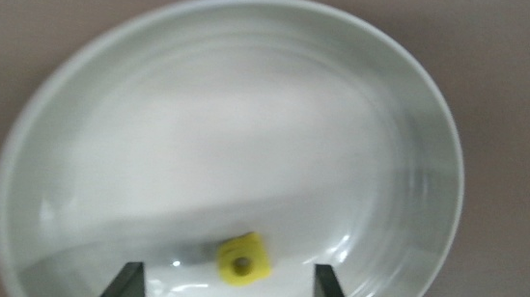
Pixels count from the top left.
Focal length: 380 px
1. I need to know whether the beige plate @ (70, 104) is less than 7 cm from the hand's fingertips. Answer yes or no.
No.
